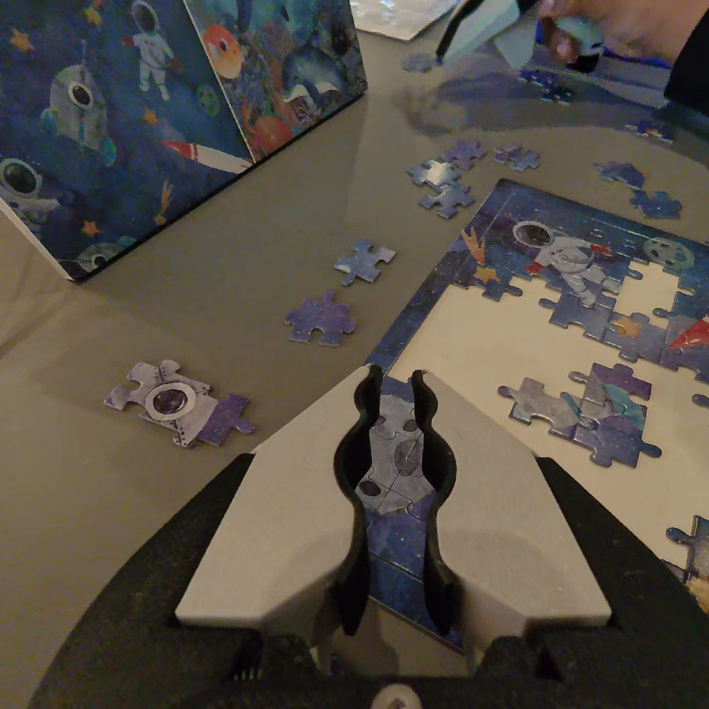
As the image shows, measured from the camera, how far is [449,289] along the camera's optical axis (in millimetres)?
263

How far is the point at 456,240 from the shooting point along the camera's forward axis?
291 mm

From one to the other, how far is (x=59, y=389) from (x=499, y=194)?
0.295 metres

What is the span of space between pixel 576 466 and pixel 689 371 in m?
0.095

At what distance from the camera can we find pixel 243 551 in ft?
0.238

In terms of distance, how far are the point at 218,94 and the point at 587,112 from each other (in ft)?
1.026

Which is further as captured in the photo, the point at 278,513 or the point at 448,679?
the point at 278,513

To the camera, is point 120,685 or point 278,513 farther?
point 278,513

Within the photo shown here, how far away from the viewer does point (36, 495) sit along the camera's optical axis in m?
0.189

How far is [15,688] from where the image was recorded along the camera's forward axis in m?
0.144

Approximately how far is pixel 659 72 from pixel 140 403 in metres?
0.576

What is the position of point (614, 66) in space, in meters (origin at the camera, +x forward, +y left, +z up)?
(0.467, -0.272, 0.292)

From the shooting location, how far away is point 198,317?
0.832ft

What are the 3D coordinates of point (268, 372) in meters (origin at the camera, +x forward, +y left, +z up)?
(0.228, 0.042, -0.011)

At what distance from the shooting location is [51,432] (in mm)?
209

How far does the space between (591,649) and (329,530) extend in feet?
0.147

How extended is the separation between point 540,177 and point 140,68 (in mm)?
266

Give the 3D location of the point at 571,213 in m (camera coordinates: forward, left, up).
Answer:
(0.306, -0.155, 0.096)

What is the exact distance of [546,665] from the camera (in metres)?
0.052

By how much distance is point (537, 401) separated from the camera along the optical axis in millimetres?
208
